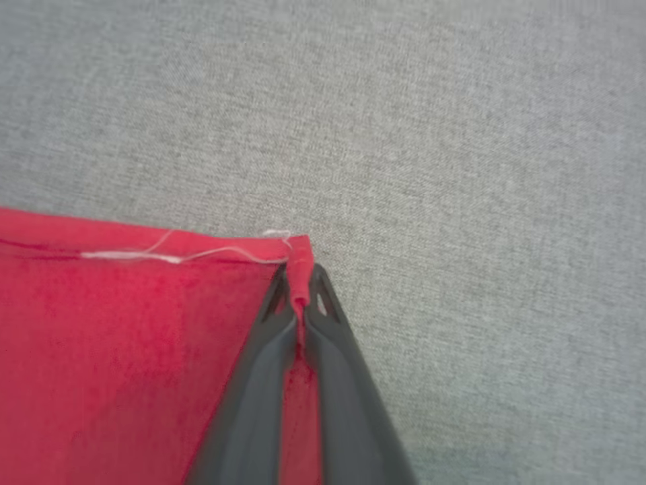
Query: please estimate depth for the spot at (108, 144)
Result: Around 10.7 cm.
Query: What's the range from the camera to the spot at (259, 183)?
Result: Roughly 11.5 cm from the viewpoint.
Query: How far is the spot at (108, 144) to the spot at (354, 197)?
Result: Roughly 8.9 cm.
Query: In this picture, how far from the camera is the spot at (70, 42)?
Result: Depth: 11.1 cm.
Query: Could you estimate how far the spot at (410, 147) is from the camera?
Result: Depth: 12.8 cm.
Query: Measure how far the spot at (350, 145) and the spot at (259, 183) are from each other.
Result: Approximately 3.7 cm.
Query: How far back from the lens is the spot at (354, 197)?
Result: It's about 12.0 cm away.
